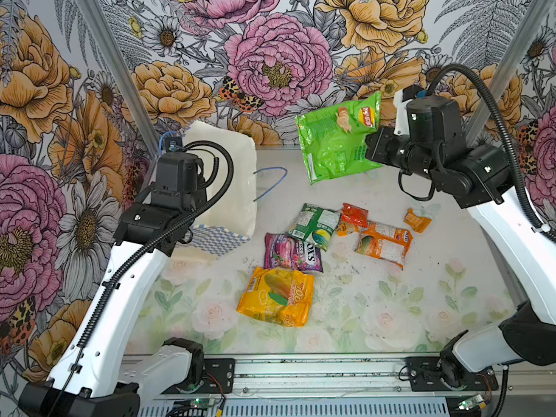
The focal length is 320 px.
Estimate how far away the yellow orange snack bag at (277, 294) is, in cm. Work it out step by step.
True size ≈ 14.0 cm
Opposite edges: (270, 322), (284, 267)
Size in pixels = sqrt((284 - 270)^2 + (322 - 267)^2) = 57 px
Distance from the camera = focal length * true size / size in pixels = 320 * 14.0 / 57 = 78.6 cm
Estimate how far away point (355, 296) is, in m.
0.878
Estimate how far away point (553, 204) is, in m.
0.856
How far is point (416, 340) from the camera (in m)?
0.810
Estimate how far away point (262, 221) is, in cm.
103.0
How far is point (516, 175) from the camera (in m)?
0.393
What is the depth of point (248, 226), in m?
0.770
